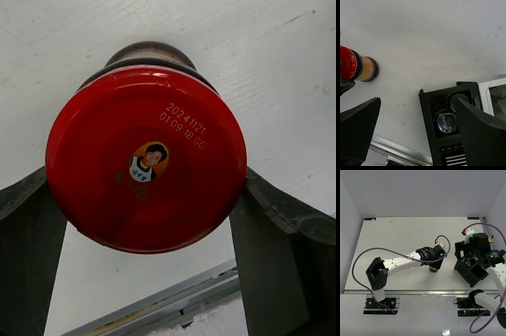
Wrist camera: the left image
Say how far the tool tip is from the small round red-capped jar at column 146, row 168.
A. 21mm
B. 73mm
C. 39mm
C.

